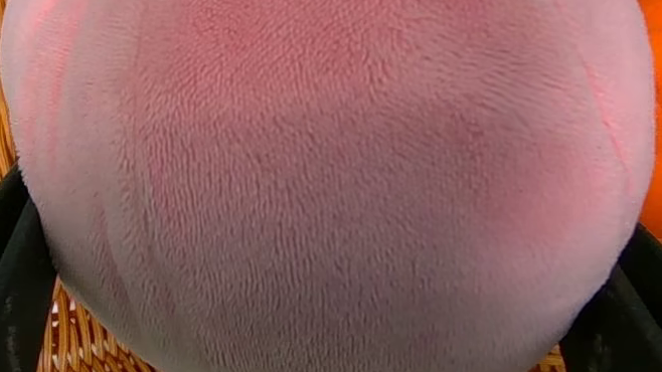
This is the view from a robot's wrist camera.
(1) Give the depth of the close peach at 331,152 relative to the camera.
[A] 7.3 cm [B] 5.2 cm [C] 10.4 cm
Solution: A
(2) Report the depth value at the point at 426,50.
[A] 7.4 cm [B] 12.7 cm
Solution: A
(3) How far into the scene is the point at 432,95, counting from the camera?
[A] 12.3 cm [B] 34.5 cm [C] 20.6 cm [D] 7.3 cm
Solution: D
(4) Can you estimate how far the point at 254,271 is from the close peach at 331,152?
[A] 3.4 cm [B] 1.7 cm
Solution: B
(5) Quick one: the point at 366,82 nearer the lens than the point at 611,298?
[A] Yes [B] No
Solution: A
